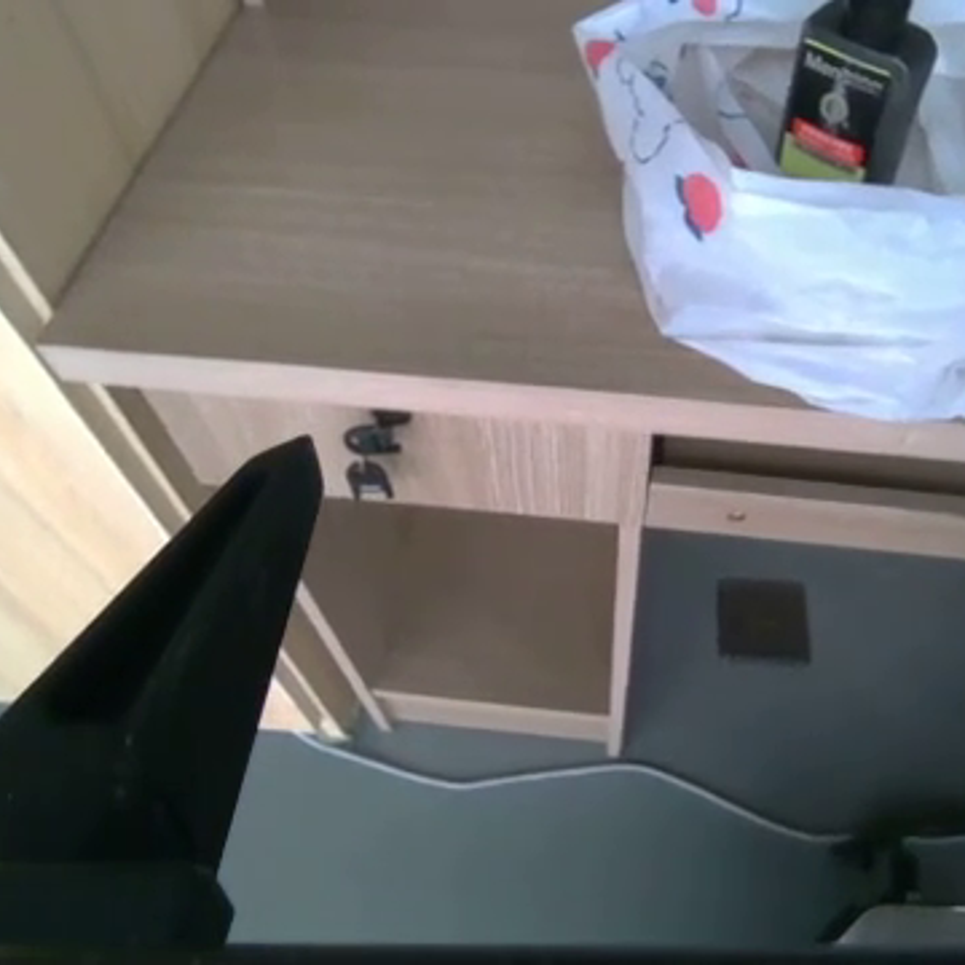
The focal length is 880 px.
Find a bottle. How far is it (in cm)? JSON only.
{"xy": [861, 97], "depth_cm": 43.7}
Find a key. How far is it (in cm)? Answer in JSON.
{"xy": [368, 473], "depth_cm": 49.7}
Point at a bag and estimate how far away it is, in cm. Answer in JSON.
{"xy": [875, 218], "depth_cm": 36.3}
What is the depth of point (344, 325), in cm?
45.1
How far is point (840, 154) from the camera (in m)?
0.465
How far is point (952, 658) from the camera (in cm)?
111.7
